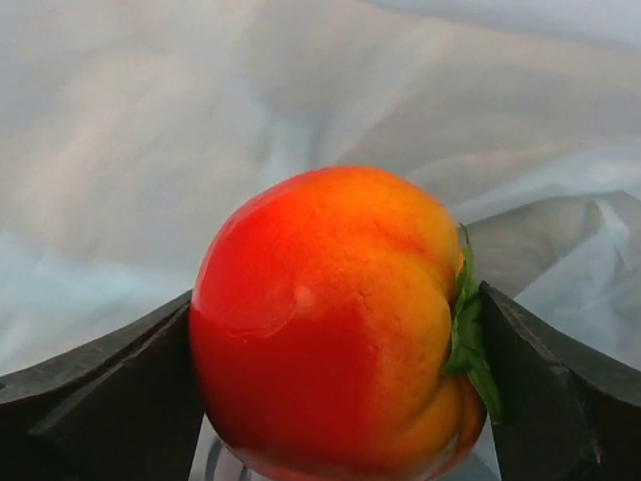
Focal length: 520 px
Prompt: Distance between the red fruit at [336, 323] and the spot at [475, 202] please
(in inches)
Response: Approximately 3 inches

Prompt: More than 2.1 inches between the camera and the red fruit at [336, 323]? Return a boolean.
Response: True

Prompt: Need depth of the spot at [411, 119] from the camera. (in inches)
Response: Approximately 7 inches

